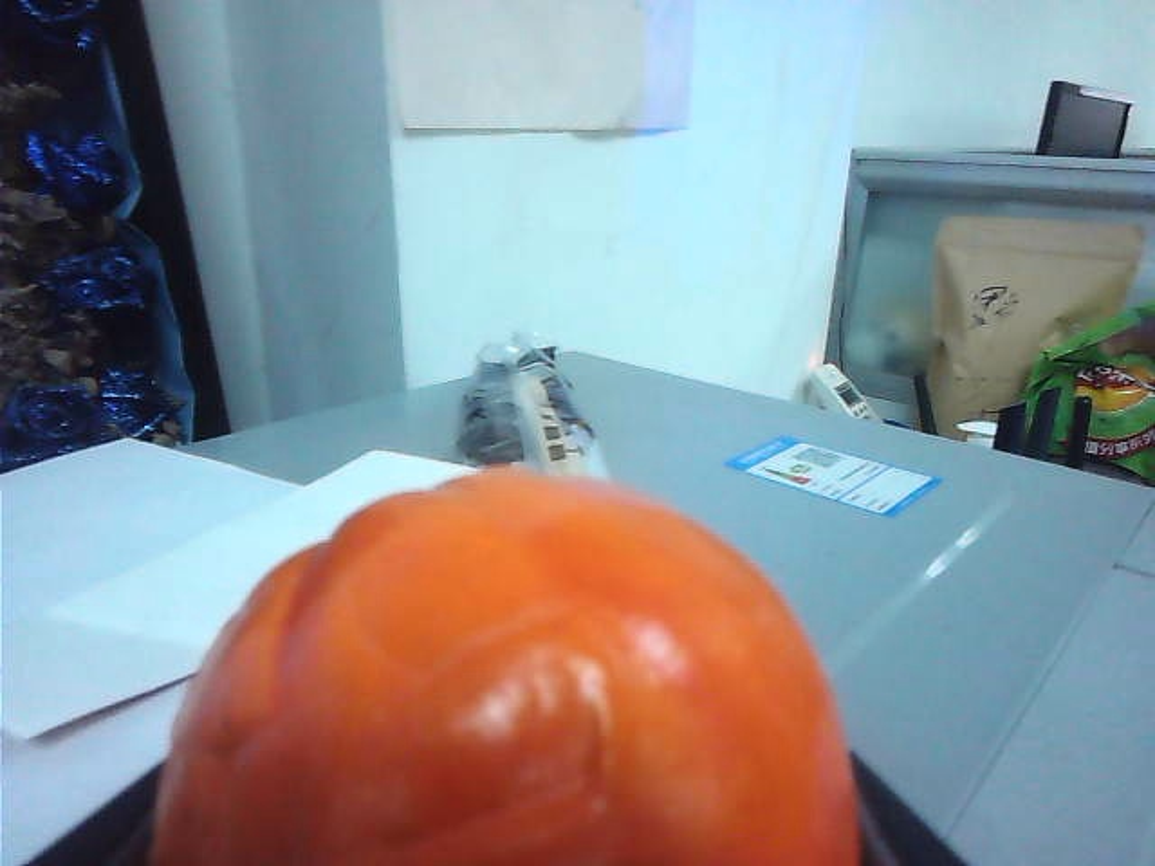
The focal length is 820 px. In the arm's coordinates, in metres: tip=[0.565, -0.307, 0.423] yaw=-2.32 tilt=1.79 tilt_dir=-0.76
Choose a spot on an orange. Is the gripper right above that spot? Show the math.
Orange: at (506, 677)
Going straight down, the gripper lands at: (513, 763)
Error right in the image ≈ 0.003 m
Error up in the image ≈ -0.024 m, after correcting for the viewing angle (in raw pixels, the point is above the landing spot)
Image right, in the arm's axes = (cos(yaw), sin(yaw)) = (cos(-2.32), sin(-2.32)) = (-0.681, -0.732)
Image up, in the arm's axes = (-sin(yaw), cos(yaw)) = (0.732, -0.681)
Move = error right * image right + error up * image up = 0.003 * (-0.681, -0.732) + (-0.024) * (0.732, -0.681) = (-0.020, 0.014) m
Target = tip + move = (0.565, -0.307) + (-0.020, 0.014) = (0.545, -0.293) m
Length of the move = sqrt((-0.020)^2 + 0.014^2) = 0.024 m
Lined up (within 0.02 m)? 0.024 >= 0.02, so no
